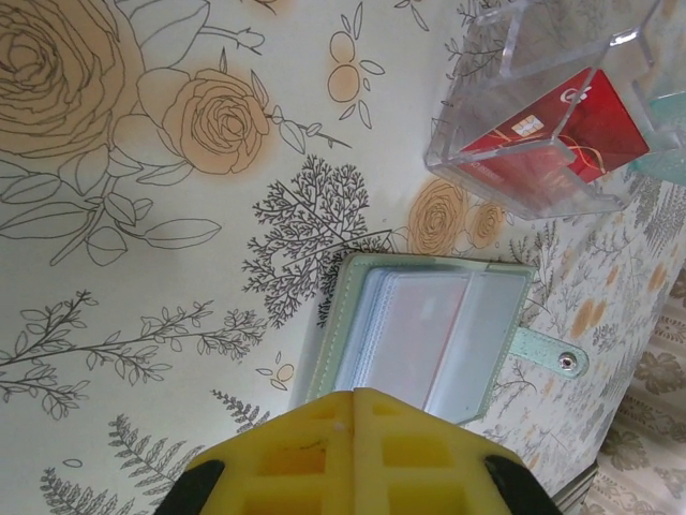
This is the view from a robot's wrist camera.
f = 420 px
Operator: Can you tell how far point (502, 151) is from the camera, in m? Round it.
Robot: Somewhere near 0.15 m.
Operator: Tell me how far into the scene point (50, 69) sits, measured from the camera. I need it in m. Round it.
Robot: Its depth is about 0.08 m.
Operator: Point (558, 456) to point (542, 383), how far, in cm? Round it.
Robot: roughly 20 cm
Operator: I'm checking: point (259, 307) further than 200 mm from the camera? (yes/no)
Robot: no
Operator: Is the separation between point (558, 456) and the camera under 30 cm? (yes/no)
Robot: no
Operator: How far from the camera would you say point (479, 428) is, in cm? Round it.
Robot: Depth: 30 cm.
